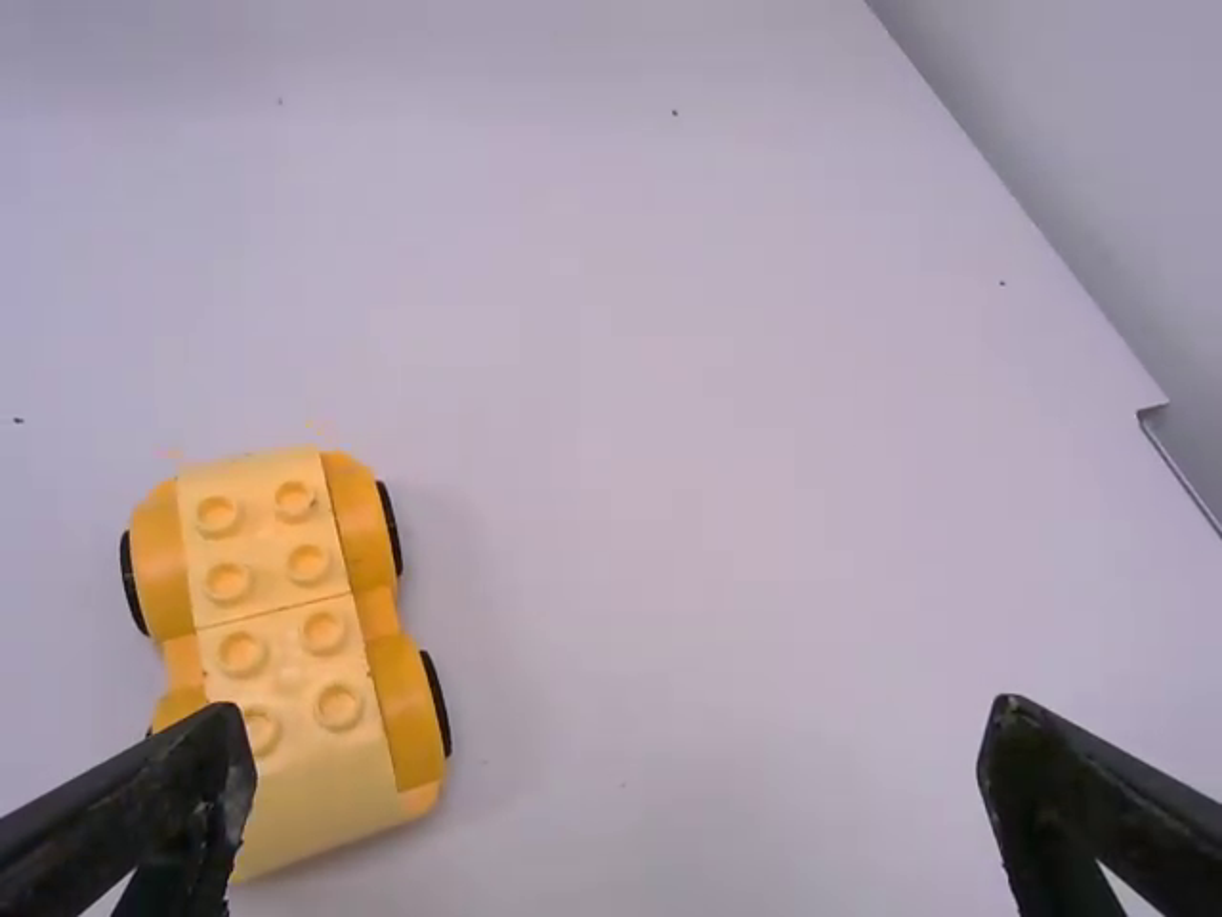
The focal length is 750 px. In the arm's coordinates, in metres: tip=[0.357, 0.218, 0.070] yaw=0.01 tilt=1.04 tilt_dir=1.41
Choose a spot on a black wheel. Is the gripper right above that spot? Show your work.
Black wheel: at (125, 543)
Going straight down, the gripper lands at: (502, 834)
Offset right in the picture ≈ -0.094 m
Offset up in the picture ≈ 0.055 m
Picture right, in the arm's axes = (cos(yaw), sin(yaw)) = (cos(0.01), sin(0.01)) = (1.000, 0.010)
Picture up, in the arm's axes = (-sin(yaw), cos(yaw)) = (-0.010, 1.000)
Move = offset right × picture right + offset up × picture up = -0.094 × (1.000, 0.010) + 0.055 × (-0.010, 1.000) = (-0.095, 0.054) m
New position = tip + move = (0.357, 0.218) + (-0.095, 0.054) = (0.262, 0.272) m
Length of the move = √((-0.095)² + 0.054²) = 0.109 m
Lined up (within 0.02 m)? 0.109 ≥ 0.02, so no
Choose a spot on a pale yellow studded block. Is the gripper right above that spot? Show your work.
Pale yellow studded block: at (260, 539)
Going straight down, the gripper lands at: (502, 834)
Offset right in the picture ≈ -0.062 m
Offset up in the picture ≈ 0.053 m
Picture right, in the arm's axes = (cos(yaw), sin(yaw)) = (cos(0.01), sin(0.01)) = (1.000, 0.010)
Picture up, in the arm's axes = (-sin(yaw), cos(yaw)) = (-0.010, 1.000)
Move = offset right × picture right + offset up × picture up = -0.062 × (1.000, 0.010) + 0.053 × (-0.010, 1.000) = (-0.063, 0.052) m
New position = tip + move = (0.357, 0.218) + (-0.063, 0.052) = (0.294, 0.270) m
Length of the move = √((-0.063)² + 0.052²) = 0.082 m
Lined up (within 0.02 m)? 0.082 ≥ 0.02, so no
